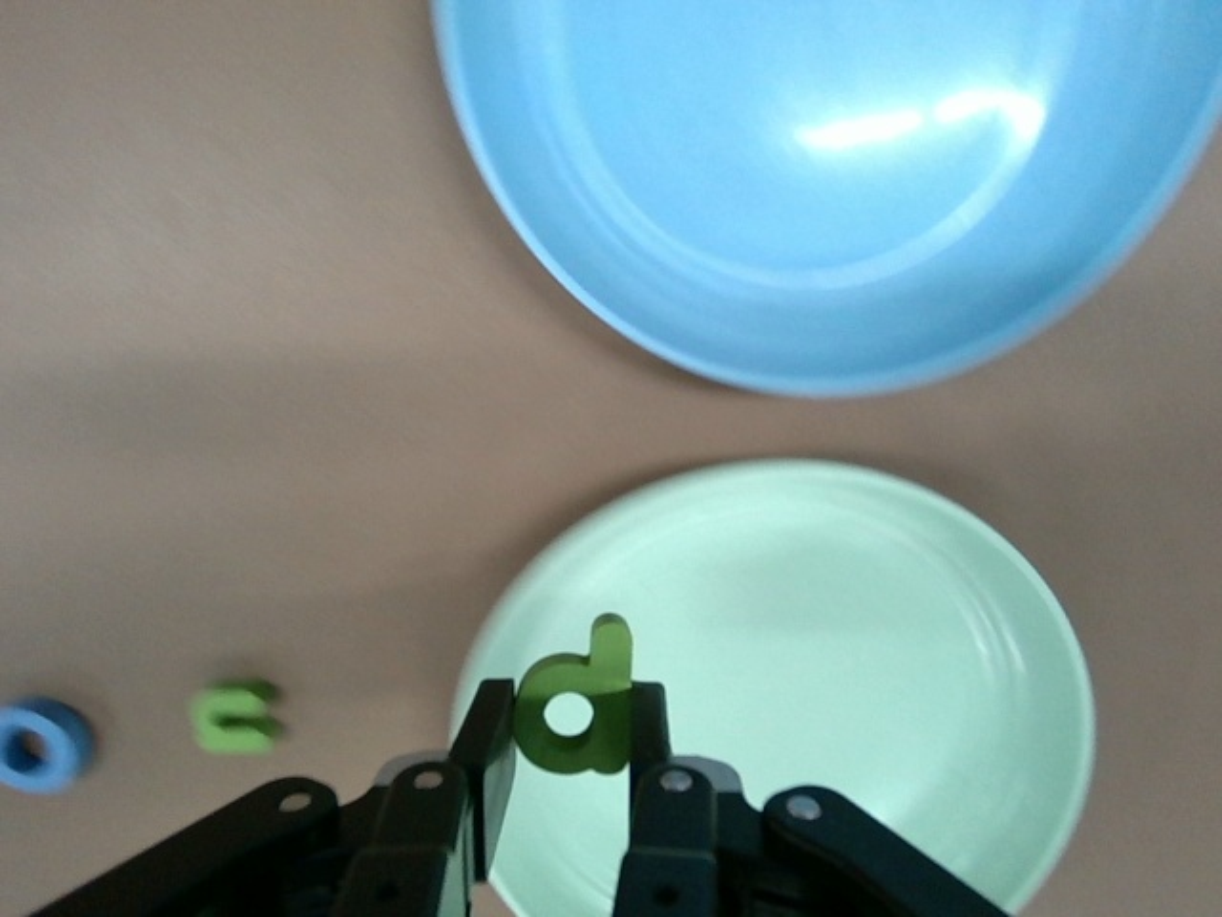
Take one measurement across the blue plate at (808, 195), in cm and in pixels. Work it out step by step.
True size ≈ 18.0 cm
Edges: (497, 197), (1171, 197)
Size in pixels = 1171 - 497 = 674 px
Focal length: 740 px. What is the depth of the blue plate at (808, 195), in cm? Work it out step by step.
Depth = focal length · true size / size in pixels = 740 · 18.0 / 674 = 19.8 cm
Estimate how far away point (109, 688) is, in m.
0.256
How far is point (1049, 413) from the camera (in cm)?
23.0
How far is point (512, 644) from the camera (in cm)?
23.7
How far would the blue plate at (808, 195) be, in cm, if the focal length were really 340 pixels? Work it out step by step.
Depth = focal length · true size / size in pixels = 340 · 18.0 / 674 = 9.1 cm
